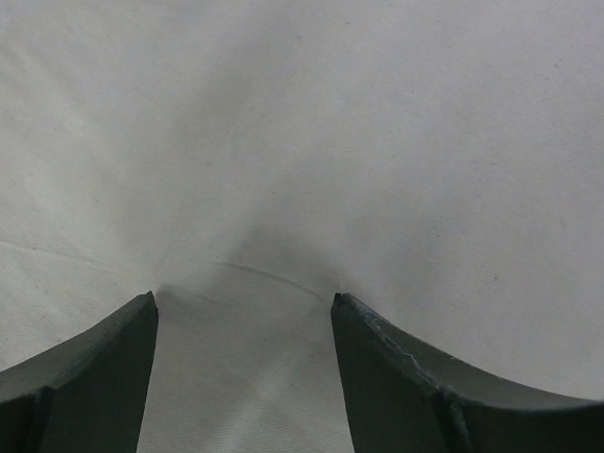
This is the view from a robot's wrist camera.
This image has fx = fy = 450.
How big is the gap between the gripper tips and the cloth at (245, 157)? Answer in cm. Answer: 4.9 cm.
